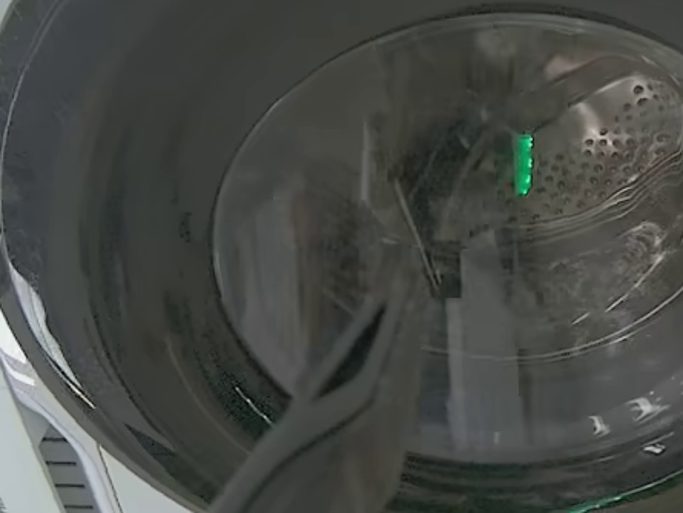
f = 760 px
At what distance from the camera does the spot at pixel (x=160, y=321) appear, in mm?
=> 413 mm
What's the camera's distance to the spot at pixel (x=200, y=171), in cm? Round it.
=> 36 cm
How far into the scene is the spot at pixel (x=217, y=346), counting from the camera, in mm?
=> 432 mm
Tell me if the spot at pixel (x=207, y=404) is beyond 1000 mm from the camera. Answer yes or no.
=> No
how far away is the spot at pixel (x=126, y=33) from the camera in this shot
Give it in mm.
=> 319 mm
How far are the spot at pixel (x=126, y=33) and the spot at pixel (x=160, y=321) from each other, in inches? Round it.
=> 6 in
